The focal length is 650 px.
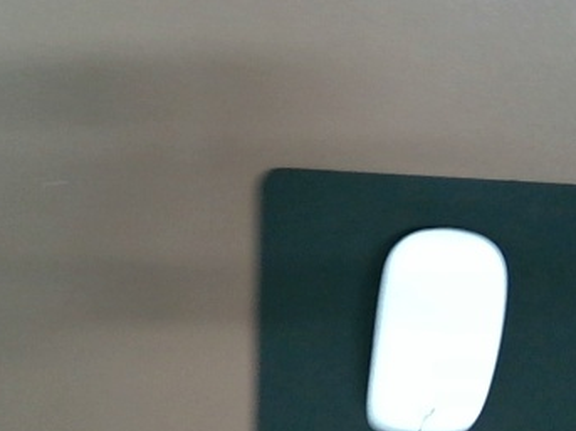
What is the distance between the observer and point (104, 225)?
313 mm

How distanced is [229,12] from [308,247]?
11.1 centimetres

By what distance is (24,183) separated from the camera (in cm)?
30.9

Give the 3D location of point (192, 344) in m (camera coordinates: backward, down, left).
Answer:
(-0.332, 0.066, 0.048)

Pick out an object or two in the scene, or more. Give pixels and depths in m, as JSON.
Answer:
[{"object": "mouse", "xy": [437, 334], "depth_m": 0.306}]

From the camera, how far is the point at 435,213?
301 millimetres

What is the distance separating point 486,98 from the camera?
283 mm

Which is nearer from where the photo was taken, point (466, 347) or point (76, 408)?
point (466, 347)

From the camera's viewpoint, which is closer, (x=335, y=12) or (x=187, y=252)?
(x=335, y=12)

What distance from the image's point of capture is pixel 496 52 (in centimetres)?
27.7

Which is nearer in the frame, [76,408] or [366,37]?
[366,37]

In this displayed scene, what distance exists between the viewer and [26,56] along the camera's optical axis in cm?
29.0

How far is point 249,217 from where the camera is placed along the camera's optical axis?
0.307m

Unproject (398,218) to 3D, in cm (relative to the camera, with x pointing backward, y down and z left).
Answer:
(-30.3, 0.2, -5.2)

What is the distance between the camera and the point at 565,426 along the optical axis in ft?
1.098

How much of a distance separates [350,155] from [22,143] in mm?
149

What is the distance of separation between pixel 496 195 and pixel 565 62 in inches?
2.54

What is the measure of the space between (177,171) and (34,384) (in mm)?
143
